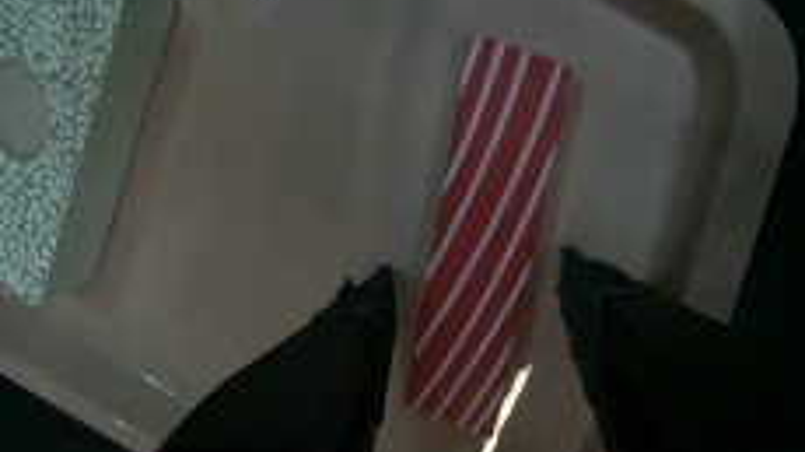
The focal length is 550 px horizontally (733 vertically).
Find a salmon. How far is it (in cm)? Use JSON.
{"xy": [495, 229], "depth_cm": 14.8}
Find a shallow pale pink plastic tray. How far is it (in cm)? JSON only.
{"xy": [698, 96], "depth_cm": 14.2}
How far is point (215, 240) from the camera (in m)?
0.177
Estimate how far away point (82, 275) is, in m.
0.177
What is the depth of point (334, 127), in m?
0.164
